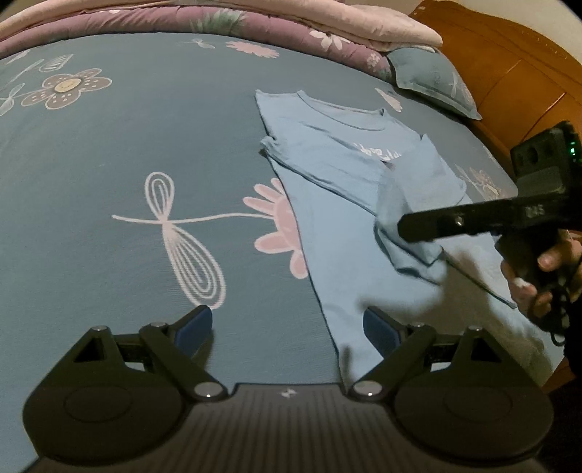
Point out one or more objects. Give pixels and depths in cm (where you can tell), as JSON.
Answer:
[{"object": "teal flowered bed sheet", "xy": [127, 175], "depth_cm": 21.3}, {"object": "wooden headboard", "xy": [517, 76]}, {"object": "teal pillow", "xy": [433, 79], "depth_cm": 70.1}, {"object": "light blue t-shirt", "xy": [349, 203], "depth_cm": 28.4}]

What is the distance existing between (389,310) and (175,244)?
0.18 m

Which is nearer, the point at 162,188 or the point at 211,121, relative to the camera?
the point at 162,188

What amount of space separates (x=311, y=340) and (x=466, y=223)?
128 millimetres

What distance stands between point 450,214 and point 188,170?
8.72 inches

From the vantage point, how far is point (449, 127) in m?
0.72

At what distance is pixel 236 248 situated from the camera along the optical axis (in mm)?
207

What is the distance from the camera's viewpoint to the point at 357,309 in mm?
205

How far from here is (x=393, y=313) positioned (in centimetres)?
21.3

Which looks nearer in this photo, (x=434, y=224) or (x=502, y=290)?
(x=434, y=224)

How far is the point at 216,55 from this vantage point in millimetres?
471

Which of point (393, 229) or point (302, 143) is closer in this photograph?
point (393, 229)

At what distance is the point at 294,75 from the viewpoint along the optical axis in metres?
0.51

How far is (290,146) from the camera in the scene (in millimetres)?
313

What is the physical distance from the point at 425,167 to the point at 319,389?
45.1 centimetres

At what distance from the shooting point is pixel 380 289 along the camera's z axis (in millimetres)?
224

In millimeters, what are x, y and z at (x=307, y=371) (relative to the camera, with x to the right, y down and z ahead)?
(13, 83, 167)

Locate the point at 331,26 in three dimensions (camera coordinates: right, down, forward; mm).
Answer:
(144, -714, 662)
